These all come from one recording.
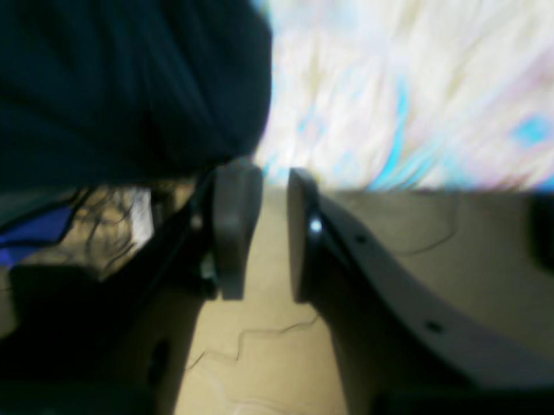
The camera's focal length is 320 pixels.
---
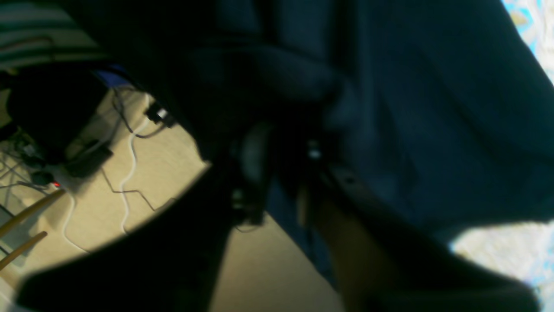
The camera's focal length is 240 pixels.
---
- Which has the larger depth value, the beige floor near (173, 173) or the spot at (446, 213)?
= beige floor near (173, 173)
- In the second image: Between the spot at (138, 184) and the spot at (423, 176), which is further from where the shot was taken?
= spot at (138, 184)
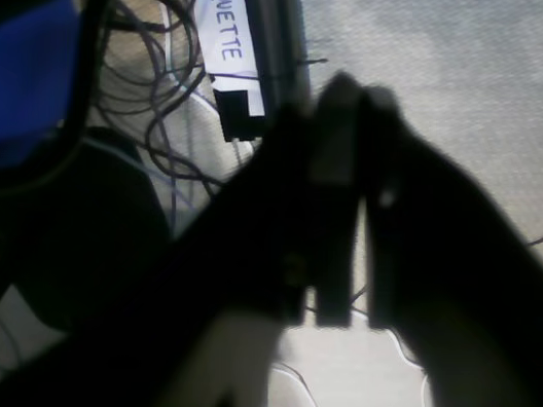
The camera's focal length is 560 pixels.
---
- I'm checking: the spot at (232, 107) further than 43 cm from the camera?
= yes
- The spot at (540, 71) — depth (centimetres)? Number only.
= 65.2
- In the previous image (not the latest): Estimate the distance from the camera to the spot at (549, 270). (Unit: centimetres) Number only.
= 20.8
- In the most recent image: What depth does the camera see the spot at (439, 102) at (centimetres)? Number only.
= 69.7
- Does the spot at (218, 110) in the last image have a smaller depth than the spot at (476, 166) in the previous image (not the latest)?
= no
